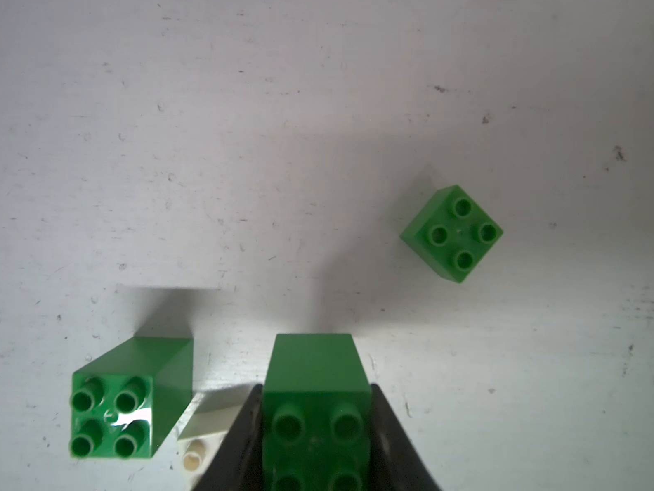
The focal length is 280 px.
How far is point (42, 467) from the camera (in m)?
0.145
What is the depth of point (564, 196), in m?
0.152
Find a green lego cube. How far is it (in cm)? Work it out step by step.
Location: (133, 388)
Edges: (71, 397), (191, 398)
Apparent size = sqrt((191 - 71)**2 + (398 - 397)**2) = 120 px
Physical size ~ 5.0 cm
Distance from the camera = focal length * physical size / apparent size = 280 * 5.0 / 120 = 11.7 cm
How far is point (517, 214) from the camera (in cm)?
15.2
